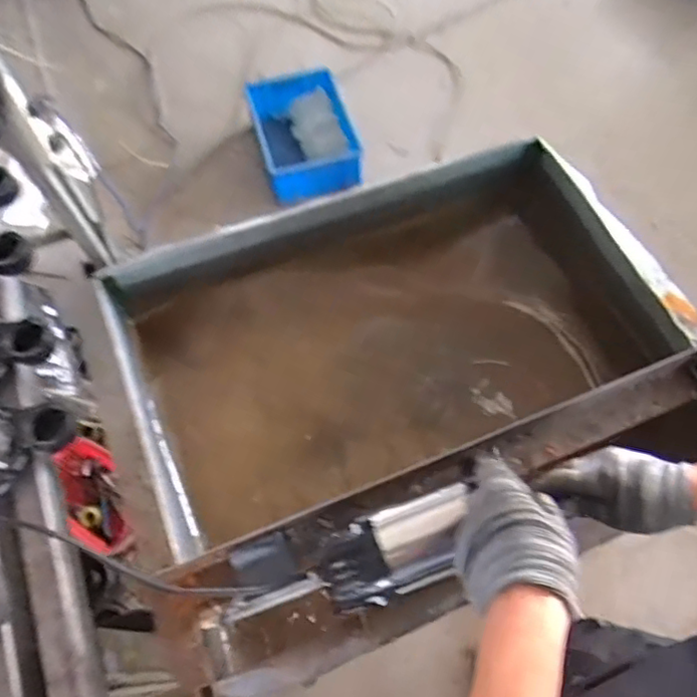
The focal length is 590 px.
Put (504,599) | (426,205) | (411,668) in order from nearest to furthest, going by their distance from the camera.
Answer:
(504,599), (426,205), (411,668)

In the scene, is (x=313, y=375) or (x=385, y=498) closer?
(x=385, y=498)

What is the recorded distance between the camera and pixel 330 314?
87.7 centimetres

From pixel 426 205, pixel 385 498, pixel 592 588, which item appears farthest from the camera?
pixel 592 588

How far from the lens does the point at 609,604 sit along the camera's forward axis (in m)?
1.312

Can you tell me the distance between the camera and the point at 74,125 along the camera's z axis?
1.672 metres

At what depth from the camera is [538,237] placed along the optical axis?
96.0 cm

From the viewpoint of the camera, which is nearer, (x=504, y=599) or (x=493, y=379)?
(x=504, y=599)

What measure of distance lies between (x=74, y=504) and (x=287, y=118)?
4.400ft

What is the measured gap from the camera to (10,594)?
2.128 feet

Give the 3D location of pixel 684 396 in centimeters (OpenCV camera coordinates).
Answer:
(42.0, 5.9, 70.9)

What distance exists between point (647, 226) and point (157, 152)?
59.31 inches

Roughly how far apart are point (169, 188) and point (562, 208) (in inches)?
49.83

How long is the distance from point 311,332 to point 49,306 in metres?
0.920

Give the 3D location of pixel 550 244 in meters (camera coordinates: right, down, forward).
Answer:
(0.331, -0.168, 0.958)

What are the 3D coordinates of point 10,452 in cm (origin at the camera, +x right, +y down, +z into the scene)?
(-38.6, 12.1, 69.5)

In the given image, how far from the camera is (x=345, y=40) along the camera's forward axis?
2.195 meters

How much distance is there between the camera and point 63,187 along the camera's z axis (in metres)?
1.438

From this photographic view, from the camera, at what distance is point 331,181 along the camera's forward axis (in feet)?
6.143

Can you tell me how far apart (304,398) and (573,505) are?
407 millimetres

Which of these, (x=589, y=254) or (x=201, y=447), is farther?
(x=589, y=254)

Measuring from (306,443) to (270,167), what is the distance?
1238mm

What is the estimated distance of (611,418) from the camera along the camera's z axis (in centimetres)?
69.7
